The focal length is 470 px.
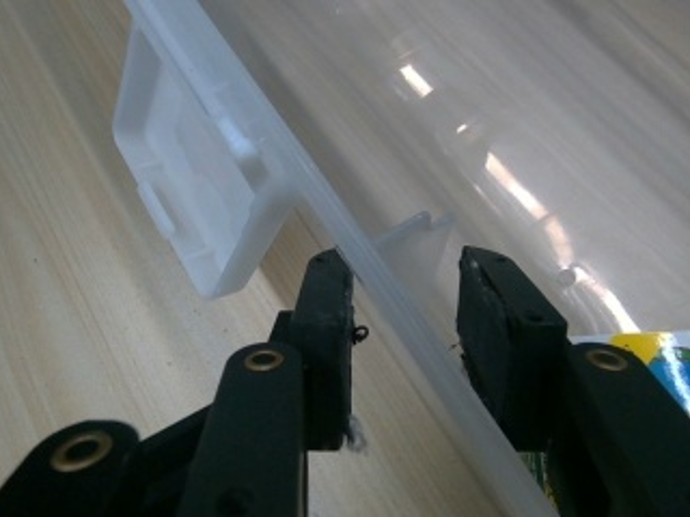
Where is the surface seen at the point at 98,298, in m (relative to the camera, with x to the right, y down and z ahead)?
(-0.098, 0.016, 0.190)

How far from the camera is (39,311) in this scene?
0.19 metres

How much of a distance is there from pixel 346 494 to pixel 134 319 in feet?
0.34

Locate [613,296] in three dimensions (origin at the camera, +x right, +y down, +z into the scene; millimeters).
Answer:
(101, 14, 172)

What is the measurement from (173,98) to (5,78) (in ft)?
0.54

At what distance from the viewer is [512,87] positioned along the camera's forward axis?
205 millimetres

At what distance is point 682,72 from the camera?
20.1cm

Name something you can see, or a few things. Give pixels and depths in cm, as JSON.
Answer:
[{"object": "white latch", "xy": [195, 184], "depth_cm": 13.0}]

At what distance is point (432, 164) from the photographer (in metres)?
0.20

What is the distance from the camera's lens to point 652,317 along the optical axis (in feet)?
0.55

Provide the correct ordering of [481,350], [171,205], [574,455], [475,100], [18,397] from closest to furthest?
[574,455]
[481,350]
[171,205]
[18,397]
[475,100]

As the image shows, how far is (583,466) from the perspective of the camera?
0.211 feet

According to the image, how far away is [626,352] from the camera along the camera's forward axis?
7.0 centimetres

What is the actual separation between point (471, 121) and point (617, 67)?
0.07 meters

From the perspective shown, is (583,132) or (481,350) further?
(583,132)

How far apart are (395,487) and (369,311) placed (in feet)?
0.20

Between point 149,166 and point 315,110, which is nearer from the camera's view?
point 149,166

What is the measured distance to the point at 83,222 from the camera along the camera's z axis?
0.661 ft
